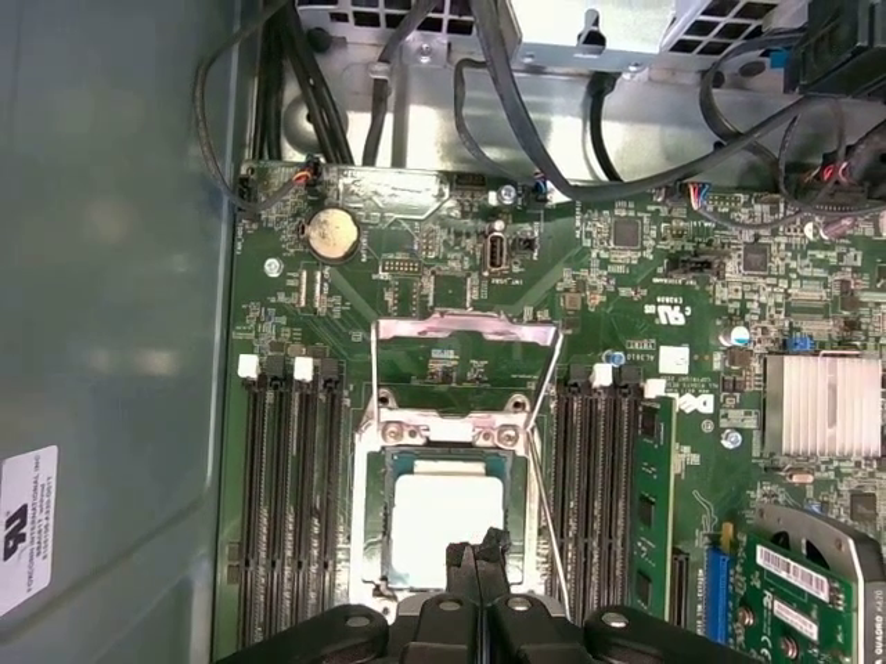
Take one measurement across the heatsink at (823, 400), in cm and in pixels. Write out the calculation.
True span ≈ 4.2 cm
Edges: (823, 356), (823, 457)
Apparent span = 457 - 356 = 101 px
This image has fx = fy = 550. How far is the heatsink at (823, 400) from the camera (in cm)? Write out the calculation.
Distance = focal length * true span / apparent span = 550 * 4.2 / 101 = 22.9 cm
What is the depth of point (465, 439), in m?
0.221
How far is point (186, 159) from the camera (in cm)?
17.8
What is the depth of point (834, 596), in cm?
16.7
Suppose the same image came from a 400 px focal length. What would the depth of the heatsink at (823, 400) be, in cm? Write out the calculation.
Distance = focal length * true span / apparent span = 400 * 4.2 / 101 = 16.6 cm
